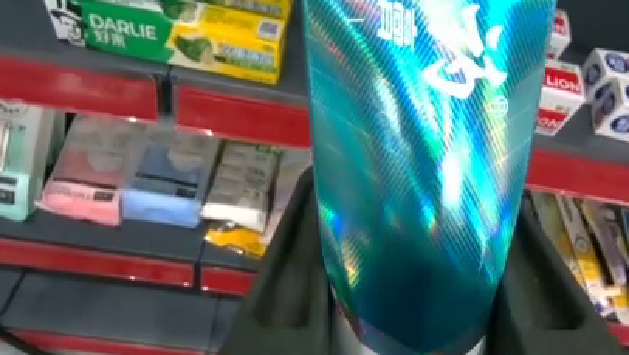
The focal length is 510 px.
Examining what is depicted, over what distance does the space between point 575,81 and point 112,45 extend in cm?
40.4

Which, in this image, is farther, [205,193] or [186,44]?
[205,193]

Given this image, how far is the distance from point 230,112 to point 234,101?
0.45 inches

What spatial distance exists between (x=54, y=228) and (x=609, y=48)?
823 mm

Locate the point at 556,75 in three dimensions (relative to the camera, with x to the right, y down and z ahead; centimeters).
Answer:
(21.4, -9.0, 44.0)

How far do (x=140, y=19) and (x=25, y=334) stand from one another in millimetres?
967

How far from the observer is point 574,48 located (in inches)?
22.64

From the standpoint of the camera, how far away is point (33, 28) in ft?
1.509

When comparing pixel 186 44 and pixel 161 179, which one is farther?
pixel 161 179

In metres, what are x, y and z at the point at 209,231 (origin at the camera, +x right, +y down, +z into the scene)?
(-0.171, 0.091, 0.837)

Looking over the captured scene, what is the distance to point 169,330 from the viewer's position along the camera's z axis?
115.1 cm

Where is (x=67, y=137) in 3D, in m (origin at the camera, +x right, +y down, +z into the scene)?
(-0.402, -0.063, 0.859)

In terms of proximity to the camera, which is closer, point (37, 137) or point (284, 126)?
point (284, 126)

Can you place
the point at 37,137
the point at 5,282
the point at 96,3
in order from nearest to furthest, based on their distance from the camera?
the point at 96,3 < the point at 37,137 < the point at 5,282

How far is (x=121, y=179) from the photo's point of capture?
0.827 m

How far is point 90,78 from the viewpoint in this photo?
0.449 metres

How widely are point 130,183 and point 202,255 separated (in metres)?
0.158

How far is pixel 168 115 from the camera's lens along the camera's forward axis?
475 mm

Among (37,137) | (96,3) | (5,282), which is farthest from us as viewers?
(5,282)

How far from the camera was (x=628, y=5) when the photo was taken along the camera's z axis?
2.072 feet

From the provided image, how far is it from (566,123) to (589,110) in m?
0.035

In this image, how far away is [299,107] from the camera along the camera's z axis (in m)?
0.450

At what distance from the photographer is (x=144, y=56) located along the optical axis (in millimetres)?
454
